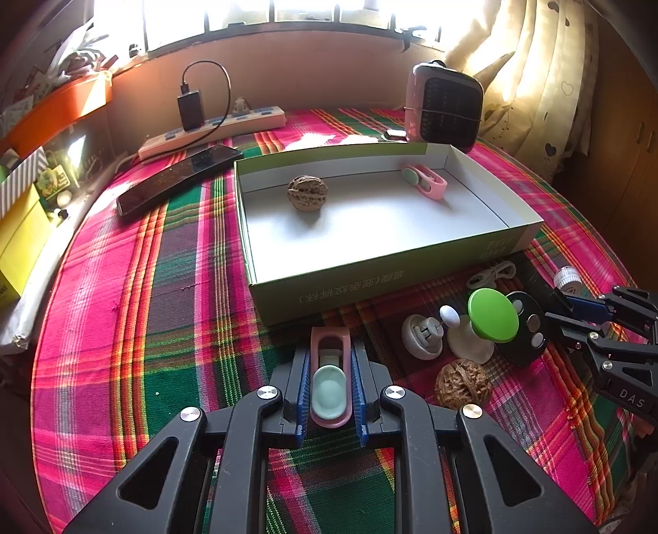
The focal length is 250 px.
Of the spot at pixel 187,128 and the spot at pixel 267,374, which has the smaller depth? spot at pixel 267,374
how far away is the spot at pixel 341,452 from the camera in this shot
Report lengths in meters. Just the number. 0.095
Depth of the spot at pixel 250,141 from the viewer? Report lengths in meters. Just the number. 0.317
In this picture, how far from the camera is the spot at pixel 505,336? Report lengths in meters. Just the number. 0.100
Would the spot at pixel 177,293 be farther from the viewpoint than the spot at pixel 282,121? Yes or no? no
